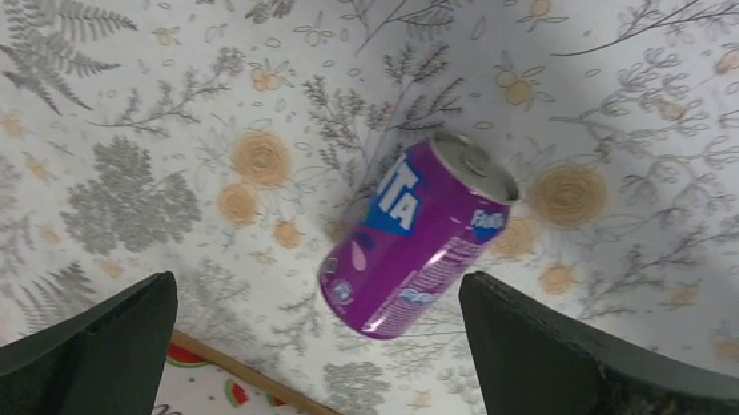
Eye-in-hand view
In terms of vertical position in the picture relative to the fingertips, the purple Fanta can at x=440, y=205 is further up.
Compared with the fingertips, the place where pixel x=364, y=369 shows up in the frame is lower.
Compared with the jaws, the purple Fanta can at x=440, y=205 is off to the right.
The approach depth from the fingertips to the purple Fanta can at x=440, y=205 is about 0.08 m.
